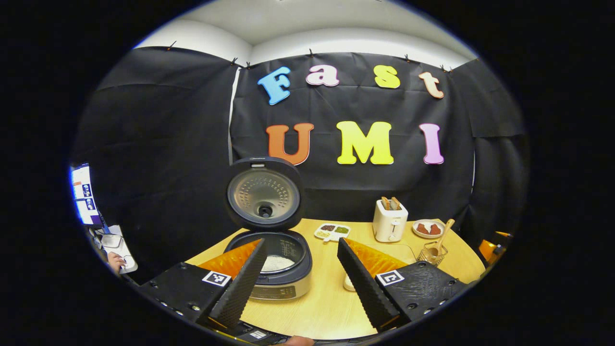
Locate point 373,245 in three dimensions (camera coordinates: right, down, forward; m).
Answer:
(0.276, 0.334, 0.534)

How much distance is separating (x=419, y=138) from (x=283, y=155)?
867mm

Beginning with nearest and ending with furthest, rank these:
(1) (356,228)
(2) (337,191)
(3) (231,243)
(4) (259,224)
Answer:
(3) (231,243) < (4) (259,224) < (1) (356,228) < (2) (337,191)

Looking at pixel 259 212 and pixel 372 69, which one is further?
pixel 372 69

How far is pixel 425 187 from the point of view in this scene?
733 mm

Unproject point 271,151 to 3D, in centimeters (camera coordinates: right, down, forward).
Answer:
(-22.9, -17.3, 95.9)

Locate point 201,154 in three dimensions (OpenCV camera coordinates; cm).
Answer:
(-68.1, -14.5, 81.3)

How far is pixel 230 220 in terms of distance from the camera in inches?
39.98

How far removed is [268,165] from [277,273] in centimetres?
27.2

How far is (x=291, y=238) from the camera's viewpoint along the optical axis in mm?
390

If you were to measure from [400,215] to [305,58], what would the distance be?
4.119ft

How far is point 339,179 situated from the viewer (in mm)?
897

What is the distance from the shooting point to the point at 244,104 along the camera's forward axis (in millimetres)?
945

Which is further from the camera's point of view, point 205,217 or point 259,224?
point 205,217

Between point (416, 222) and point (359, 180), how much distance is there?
43.7 cm

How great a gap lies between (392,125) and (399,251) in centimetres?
77.1

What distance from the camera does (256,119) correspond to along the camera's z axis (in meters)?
0.958

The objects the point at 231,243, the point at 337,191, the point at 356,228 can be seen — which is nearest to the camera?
the point at 231,243

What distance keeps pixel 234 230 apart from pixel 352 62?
5.488 feet

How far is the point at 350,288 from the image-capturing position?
282mm

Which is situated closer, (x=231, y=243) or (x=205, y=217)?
(x=231, y=243)

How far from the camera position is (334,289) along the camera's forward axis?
0.310 meters

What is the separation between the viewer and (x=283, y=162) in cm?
34.9
